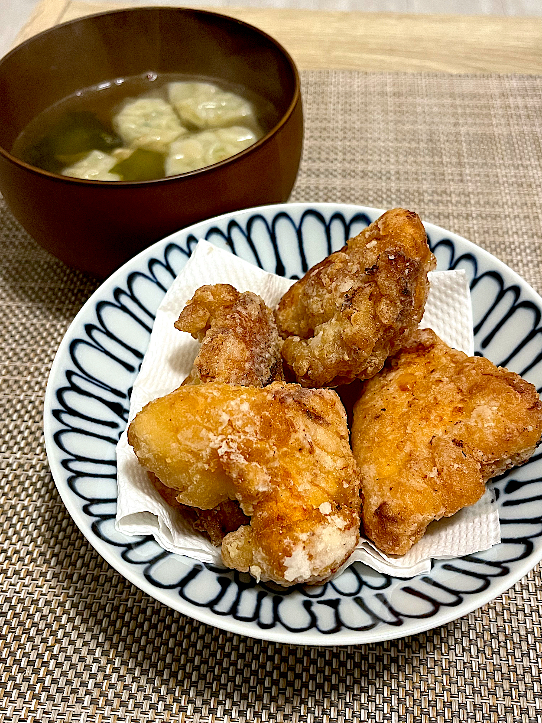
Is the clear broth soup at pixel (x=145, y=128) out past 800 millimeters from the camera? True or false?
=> false
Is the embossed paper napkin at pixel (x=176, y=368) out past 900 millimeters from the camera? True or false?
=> false
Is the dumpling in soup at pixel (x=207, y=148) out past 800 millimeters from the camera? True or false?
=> false
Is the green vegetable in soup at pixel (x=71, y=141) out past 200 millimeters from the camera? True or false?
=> true
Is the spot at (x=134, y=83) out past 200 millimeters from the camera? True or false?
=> true
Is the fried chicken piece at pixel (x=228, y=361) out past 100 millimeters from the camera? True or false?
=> true
